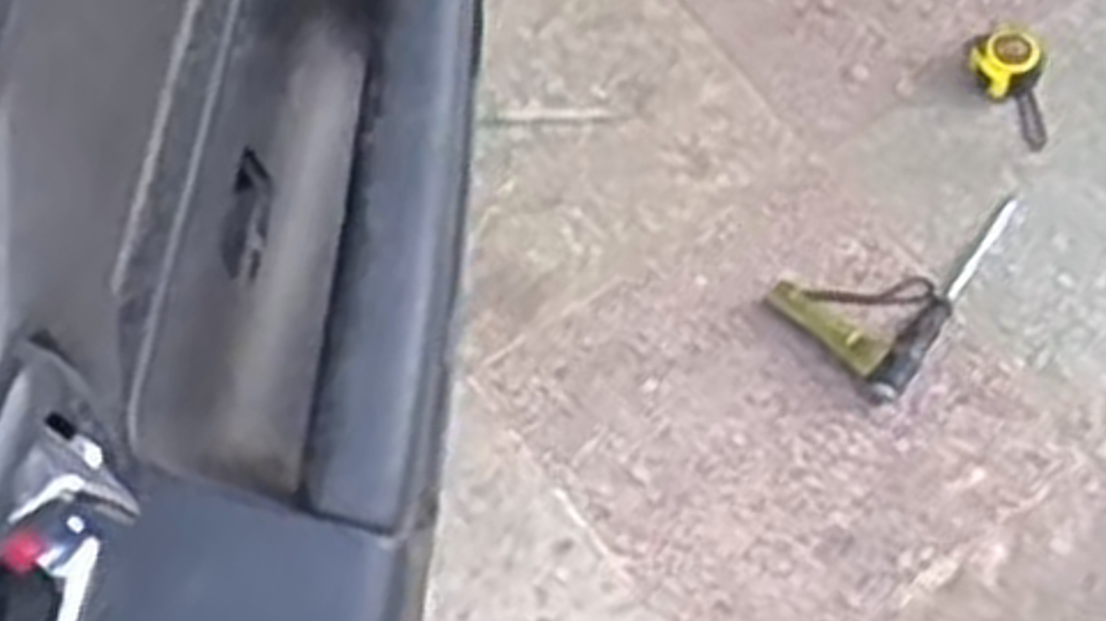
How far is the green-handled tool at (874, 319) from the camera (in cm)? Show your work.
Edges: (761, 301), (1018, 207)
True span across the view ≈ 25.0 cm
Span in pixels = √((1018 − 761)² + (301 − 207)²) = 274 px
Focal length ≈ 1800 px
Distance = focal length × true span / span in pixels = 1800 × 25.0 / 274 = 164.2 cm
